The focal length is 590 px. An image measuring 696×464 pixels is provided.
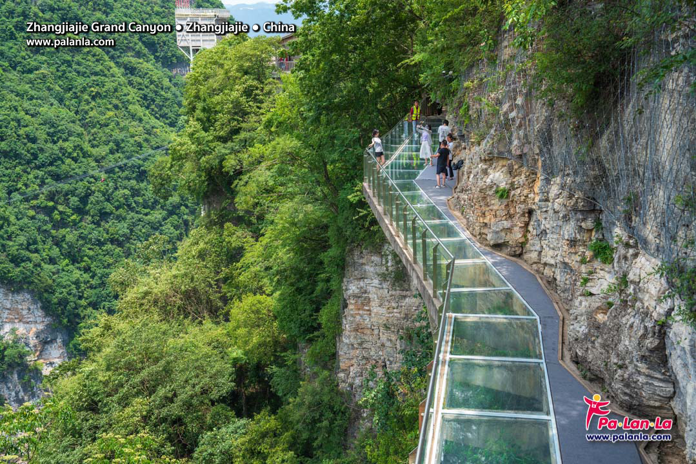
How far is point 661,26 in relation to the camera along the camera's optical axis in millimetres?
5848

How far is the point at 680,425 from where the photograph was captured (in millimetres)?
5570

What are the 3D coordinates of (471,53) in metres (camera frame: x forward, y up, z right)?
(12.48, 3.78, 2.61)

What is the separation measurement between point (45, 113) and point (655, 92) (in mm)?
71215

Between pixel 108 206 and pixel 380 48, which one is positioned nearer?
pixel 380 48

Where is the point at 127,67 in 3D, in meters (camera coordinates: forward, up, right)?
(79.25, 22.17, -29.67)

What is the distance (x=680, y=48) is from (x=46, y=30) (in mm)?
77853

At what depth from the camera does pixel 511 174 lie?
36.0 ft

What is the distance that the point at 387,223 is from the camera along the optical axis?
12953 millimetres

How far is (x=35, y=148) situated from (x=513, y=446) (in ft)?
225

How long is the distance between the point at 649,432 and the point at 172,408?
17148 mm

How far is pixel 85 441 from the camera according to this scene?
19.5 metres

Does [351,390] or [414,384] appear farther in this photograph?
[351,390]

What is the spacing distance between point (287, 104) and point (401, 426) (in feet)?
39.6

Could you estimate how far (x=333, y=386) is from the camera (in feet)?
60.6

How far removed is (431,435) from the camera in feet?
16.9

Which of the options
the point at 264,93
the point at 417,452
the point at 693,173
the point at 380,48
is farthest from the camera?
the point at 264,93

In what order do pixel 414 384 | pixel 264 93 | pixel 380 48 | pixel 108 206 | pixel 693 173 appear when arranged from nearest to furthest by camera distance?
pixel 693 173
pixel 414 384
pixel 380 48
pixel 264 93
pixel 108 206

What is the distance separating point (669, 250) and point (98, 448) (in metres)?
16.7

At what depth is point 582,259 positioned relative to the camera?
7984 mm

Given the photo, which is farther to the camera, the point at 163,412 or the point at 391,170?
the point at 163,412

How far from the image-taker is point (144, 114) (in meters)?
74.2

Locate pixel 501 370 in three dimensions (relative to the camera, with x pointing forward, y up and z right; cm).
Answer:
(620, -146, 161)
